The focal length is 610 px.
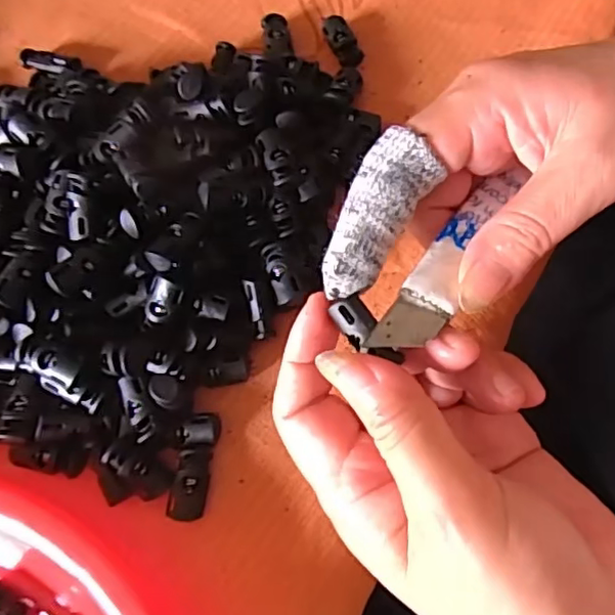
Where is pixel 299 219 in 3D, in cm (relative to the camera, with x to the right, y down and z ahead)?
(0.0, -4.0, 27.4)

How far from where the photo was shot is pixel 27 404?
0.880ft

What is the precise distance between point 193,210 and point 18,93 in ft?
0.391

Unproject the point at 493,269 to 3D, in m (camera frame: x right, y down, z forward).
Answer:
(0.058, -0.012, 0.177)

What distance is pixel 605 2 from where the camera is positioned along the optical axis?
0.299m

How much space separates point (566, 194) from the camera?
0.550 ft

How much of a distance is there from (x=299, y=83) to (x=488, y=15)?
0.377 ft

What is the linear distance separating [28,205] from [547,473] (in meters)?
0.237

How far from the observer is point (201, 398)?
0.274m

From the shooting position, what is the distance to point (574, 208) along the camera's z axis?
168mm

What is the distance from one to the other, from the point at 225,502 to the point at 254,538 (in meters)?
0.019

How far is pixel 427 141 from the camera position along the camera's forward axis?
7.02 inches

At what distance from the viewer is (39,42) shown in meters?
0.342

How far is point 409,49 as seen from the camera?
310 millimetres

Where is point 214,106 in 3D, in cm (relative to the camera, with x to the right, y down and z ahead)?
(-3.7, -9.0, 27.7)

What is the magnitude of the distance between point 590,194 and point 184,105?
0.608 feet

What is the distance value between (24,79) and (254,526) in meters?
0.251

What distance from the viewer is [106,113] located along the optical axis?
11.62 inches
